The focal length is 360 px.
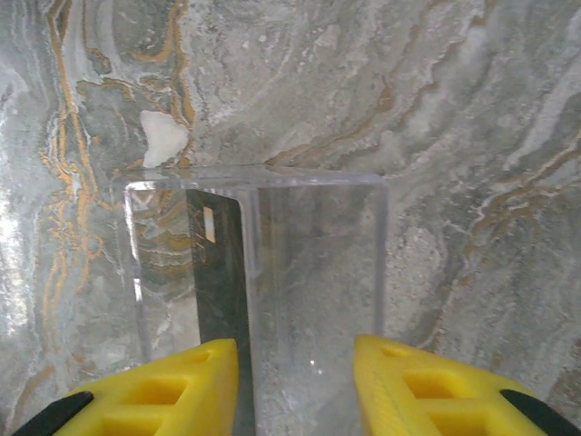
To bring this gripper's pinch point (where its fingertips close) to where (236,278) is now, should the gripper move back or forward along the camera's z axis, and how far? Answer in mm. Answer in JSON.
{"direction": "forward", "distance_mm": 52}

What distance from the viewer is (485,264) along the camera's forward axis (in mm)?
167

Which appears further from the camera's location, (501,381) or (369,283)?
(369,283)

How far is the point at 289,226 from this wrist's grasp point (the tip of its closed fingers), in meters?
0.06

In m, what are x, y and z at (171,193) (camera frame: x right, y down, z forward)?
(-0.047, -0.010, 0.139)

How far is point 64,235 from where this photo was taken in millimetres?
137

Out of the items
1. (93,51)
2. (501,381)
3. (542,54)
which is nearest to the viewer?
(501,381)

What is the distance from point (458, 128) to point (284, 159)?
0.08 m

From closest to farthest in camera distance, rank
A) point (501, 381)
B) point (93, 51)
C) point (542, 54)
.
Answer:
point (501, 381)
point (93, 51)
point (542, 54)

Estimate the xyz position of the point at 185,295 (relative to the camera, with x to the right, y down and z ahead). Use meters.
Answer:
(-0.044, 0.032, 0.148)

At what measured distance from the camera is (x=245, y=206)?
143 millimetres

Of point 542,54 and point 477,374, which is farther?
point 542,54

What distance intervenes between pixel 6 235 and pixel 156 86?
8.1 cm

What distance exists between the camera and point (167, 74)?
132mm

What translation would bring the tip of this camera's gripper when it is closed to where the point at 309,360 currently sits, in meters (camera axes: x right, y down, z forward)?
(0.007, 0.029, 0.068)

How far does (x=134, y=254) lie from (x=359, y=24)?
0.13 meters

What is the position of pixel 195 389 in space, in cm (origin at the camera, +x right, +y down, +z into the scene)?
(-1.8, 3.2, 6.5)

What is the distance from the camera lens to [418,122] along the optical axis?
15.0 cm

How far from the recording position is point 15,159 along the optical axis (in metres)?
0.13

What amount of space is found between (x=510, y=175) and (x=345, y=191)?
78mm

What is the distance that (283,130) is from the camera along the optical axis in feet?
0.47

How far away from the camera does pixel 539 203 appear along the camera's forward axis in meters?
0.17

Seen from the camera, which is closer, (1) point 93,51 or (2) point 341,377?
(1) point 93,51

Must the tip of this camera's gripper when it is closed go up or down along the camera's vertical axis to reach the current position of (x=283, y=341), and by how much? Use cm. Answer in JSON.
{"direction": "down", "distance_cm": 2.0}

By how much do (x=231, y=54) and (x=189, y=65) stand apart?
0.055 ft

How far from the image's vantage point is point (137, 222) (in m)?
0.14

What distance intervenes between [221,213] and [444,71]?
0.11 metres
